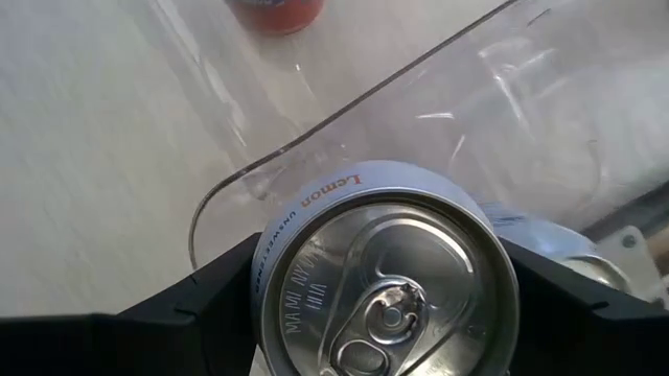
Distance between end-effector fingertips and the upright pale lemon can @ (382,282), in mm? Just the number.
35
